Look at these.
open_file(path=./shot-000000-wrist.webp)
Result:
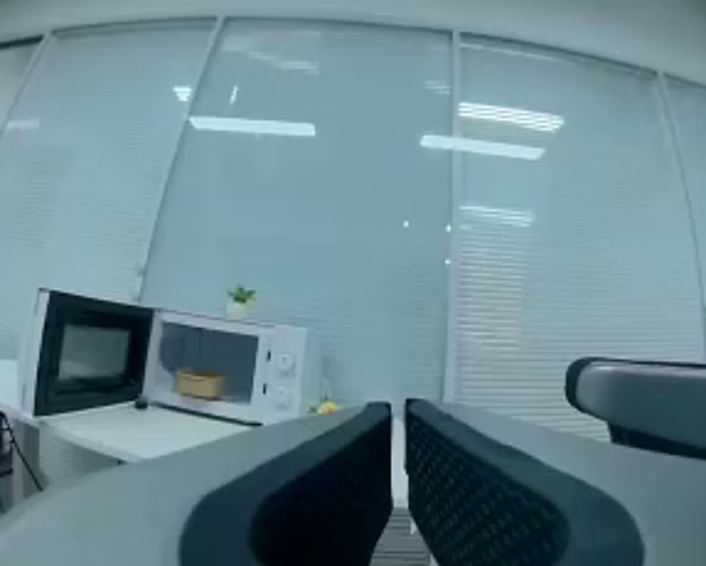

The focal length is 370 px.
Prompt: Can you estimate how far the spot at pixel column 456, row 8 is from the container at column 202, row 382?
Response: 175 cm or so.

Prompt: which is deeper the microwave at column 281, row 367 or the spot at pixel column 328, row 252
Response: That's the spot at pixel column 328, row 252.

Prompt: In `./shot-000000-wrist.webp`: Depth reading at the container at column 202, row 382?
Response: It's about 87 cm away.

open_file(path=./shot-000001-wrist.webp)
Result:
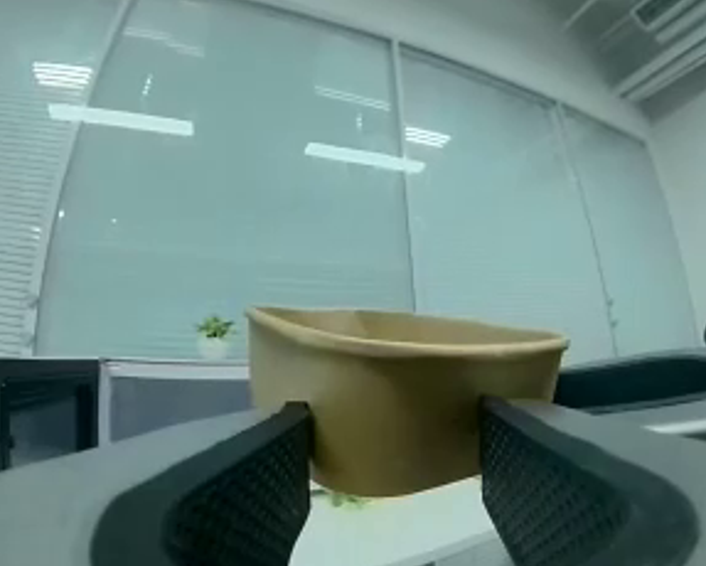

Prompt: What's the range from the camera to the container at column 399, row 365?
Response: Roughly 9 cm.

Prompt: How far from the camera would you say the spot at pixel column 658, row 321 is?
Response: It's about 168 cm away.

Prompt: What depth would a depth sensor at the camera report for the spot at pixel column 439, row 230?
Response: The spot at pixel column 439, row 230 sits about 127 cm away.

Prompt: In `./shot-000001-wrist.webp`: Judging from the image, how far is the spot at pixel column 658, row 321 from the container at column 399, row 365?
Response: ~230 cm

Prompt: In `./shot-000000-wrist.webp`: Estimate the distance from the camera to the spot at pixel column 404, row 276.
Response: About 120 cm from the camera.

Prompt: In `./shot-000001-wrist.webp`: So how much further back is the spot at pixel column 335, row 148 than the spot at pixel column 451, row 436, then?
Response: Estimated 109 cm.

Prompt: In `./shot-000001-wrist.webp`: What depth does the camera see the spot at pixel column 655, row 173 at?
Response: 204 cm or so.

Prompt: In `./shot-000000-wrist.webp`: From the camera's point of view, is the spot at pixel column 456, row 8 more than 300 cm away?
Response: no

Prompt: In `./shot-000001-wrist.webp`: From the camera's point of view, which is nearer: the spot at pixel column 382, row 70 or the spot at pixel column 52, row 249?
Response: The spot at pixel column 52, row 249 is closer to the camera.

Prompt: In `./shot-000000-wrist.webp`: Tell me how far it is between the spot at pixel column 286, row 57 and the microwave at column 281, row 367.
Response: approx 124 cm

